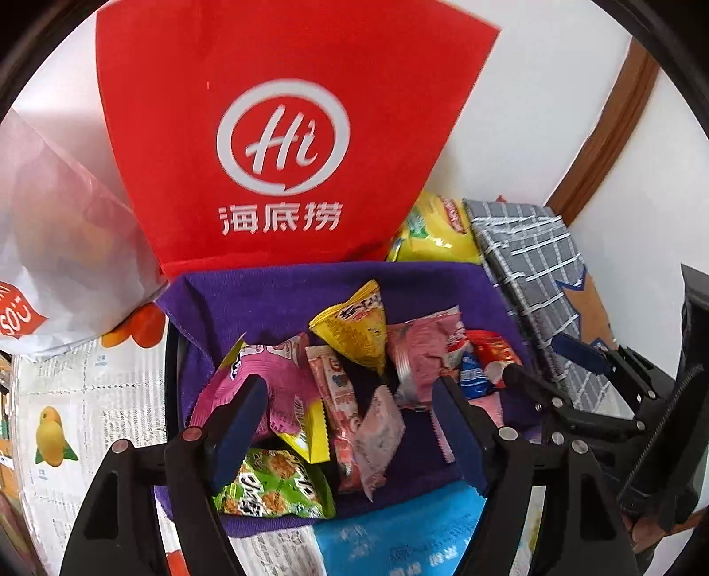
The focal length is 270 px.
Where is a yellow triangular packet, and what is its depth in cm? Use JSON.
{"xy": [354, 328], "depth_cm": 20.9}
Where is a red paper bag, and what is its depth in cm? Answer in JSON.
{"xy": [283, 132], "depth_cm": 13.7}
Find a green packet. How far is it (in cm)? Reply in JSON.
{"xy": [270, 487], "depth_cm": 13.3}
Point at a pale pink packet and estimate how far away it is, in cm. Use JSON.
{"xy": [377, 438], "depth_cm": 17.2}
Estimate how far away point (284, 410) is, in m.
0.156
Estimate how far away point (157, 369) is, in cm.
19.8
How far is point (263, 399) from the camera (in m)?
0.106
